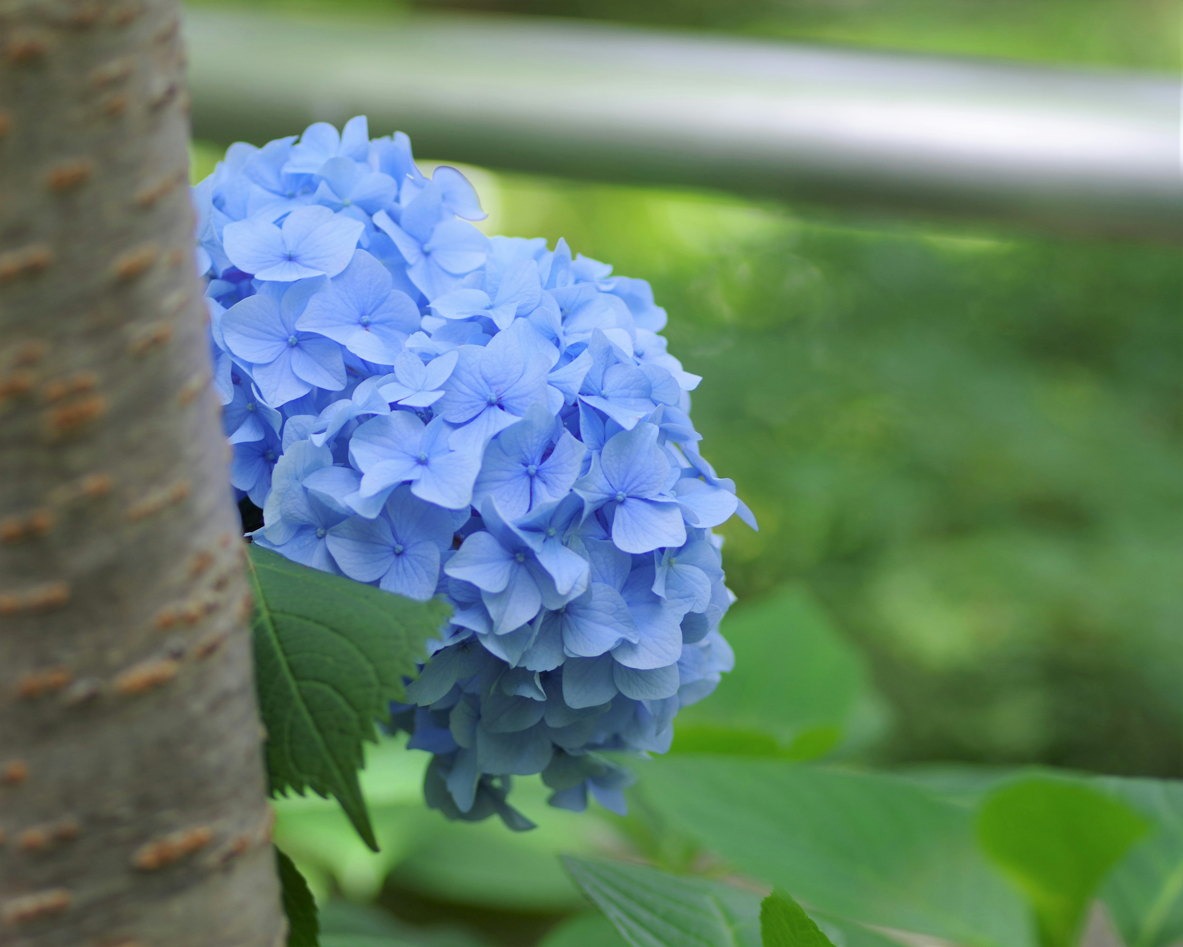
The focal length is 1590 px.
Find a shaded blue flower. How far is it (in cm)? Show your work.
Position in the image: (294, 244)
Endpoints: (226, 250), (360, 236)
Size in the image = √((360 - 226)² + (250 - 236)²) = 135 px
True size ≈ 3.3 cm
Depth = focal length · true size / size in the image = 1590 · 3.3 / 135 = 38.9 cm
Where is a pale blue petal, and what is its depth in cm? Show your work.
Position in the image: (647, 526)
Endpoints: (612, 526), (684, 525)
Size in the image = √((684 - 612)² + (526 - 525)²) = 72 px
True size ≈ 1.7 cm
Depth = focal length · true size / size in the image = 1590 · 1.7 / 72 = 37.5 cm
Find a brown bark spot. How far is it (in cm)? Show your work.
Position in the image: (170, 849)
Endpoints: (132, 864), (212, 831)
Size in the image = √((212 - 132)² + (864 - 831)²) = 87 px
True size ≈ 1.7 cm
Depth = focal length · true size / size in the image = 1590 · 1.7 / 87 = 31.1 cm
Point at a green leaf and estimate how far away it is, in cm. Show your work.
Position in the image: (328, 671)
Endpoints: (328, 574), (366, 842)
Size in the image = √((366 - 328)² + (842 - 574)²) = 271 px
True size ≈ 6.1 cm
Depth = focal length · true size / size in the image = 1590 · 6.1 / 271 = 35.8 cm
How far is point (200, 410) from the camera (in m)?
0.32
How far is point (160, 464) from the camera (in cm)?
30.8
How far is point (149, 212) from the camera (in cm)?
30.0
